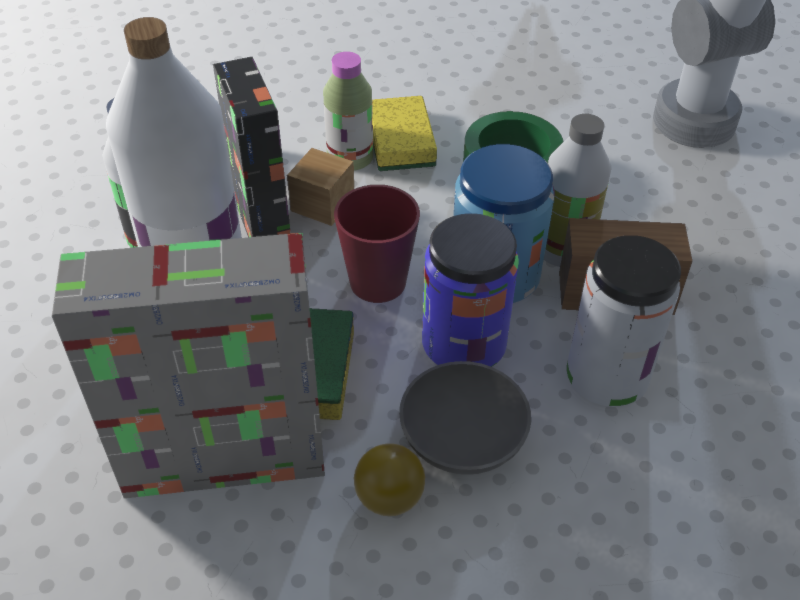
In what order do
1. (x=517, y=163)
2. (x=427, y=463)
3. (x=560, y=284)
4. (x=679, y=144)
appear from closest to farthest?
(x=427, y=463) → (x=517, y=163) → (x=560, y=284) → (x=679, y=144)

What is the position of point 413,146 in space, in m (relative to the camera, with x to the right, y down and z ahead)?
(0.015, -0.167, 1.047)

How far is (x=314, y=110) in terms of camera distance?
44.50 inches

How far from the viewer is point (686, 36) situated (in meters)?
1.021

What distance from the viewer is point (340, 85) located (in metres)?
0.987

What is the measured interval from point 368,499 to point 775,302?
1.499 ft

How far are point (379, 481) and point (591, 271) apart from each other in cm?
23.8

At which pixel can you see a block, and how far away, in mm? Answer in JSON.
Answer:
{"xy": [319, 185], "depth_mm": 966}

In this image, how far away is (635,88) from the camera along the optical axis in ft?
3.820

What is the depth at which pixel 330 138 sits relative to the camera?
1.036m

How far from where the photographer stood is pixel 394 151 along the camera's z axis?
1042mm

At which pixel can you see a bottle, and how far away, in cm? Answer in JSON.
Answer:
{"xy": [348, 111], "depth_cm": 99.9}

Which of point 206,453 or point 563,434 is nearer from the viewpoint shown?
point 206,453

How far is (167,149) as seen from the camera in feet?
2.337

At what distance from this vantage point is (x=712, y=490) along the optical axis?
0.792 m

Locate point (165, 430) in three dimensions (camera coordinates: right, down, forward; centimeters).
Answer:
(-17.5, 9.8, 72.1)

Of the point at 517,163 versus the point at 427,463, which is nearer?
the point at 427,463

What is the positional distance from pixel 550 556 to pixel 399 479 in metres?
0.134

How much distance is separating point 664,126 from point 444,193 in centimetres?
27.1
